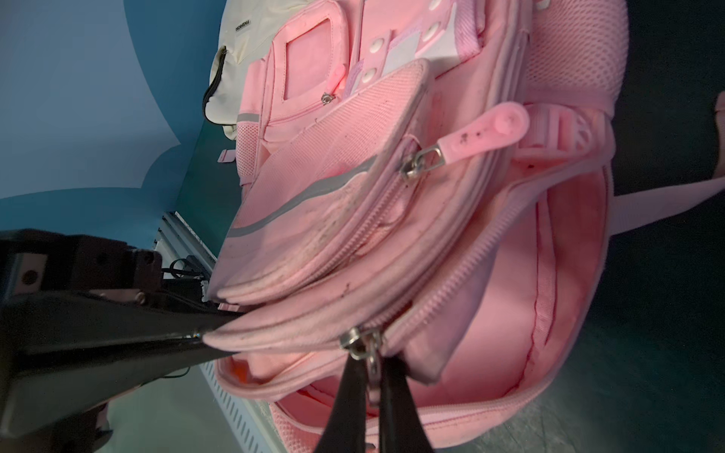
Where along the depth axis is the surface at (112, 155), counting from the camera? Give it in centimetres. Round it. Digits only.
53

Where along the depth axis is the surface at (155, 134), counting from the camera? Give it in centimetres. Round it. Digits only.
57

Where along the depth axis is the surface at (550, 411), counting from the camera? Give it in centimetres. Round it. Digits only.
17

